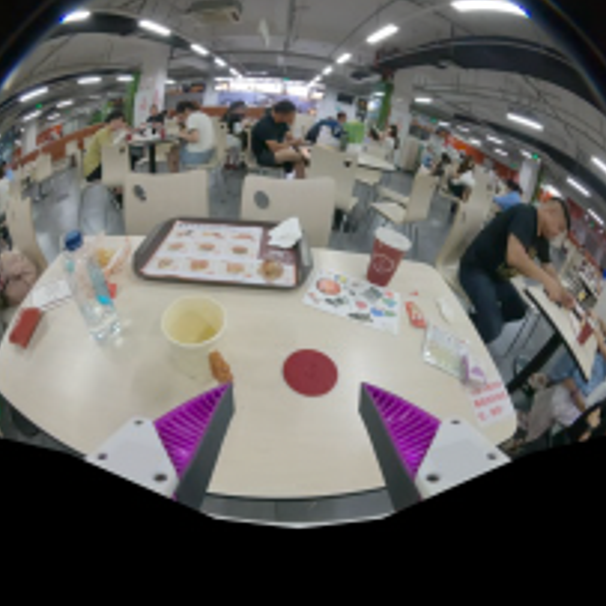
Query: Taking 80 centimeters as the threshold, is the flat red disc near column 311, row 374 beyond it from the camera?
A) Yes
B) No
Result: B)
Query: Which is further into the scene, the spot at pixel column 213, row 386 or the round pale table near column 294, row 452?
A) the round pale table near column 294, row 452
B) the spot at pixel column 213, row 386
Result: B)
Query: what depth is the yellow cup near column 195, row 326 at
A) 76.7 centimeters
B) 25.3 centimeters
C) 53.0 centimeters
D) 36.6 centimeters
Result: D)
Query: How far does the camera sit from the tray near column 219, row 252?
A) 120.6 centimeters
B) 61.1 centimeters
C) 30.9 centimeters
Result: B)
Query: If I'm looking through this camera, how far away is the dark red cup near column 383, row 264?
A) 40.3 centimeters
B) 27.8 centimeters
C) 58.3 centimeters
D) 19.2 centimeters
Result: C)
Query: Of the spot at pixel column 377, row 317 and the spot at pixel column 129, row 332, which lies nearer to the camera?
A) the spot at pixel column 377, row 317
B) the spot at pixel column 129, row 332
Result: B)
